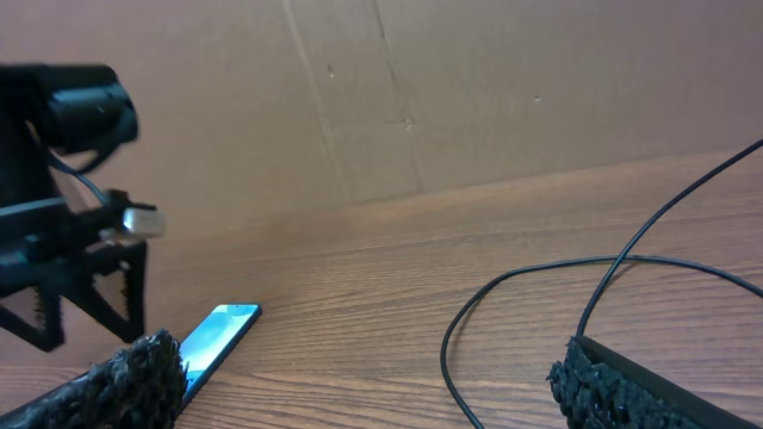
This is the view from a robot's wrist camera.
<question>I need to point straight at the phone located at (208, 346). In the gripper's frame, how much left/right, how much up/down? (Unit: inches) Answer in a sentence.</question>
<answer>Move 7.5 inches to the left and 9.5 inches down.</answer>
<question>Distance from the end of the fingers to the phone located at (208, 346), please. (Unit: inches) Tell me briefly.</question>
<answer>15.8 inches away.</answer>
